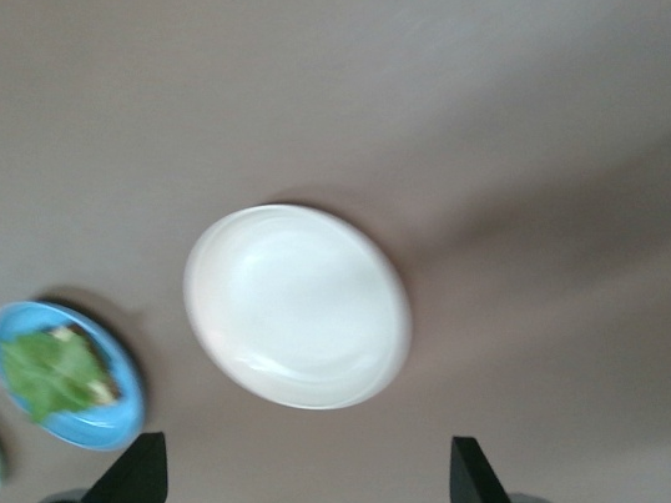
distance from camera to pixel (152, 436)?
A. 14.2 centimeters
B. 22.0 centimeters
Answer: A.
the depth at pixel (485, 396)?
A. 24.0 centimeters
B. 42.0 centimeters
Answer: B.
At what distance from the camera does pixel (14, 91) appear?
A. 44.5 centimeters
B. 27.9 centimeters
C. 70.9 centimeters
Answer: A.
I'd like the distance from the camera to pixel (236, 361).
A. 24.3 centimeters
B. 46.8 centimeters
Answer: B.
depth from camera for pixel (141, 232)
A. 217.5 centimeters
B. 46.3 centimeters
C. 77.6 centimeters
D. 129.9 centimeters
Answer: B.
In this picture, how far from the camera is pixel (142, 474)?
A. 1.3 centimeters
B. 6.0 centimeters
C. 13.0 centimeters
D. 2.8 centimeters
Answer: C.
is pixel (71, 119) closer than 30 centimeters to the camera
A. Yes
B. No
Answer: B.
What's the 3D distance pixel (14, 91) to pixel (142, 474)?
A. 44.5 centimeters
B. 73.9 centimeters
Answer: A.
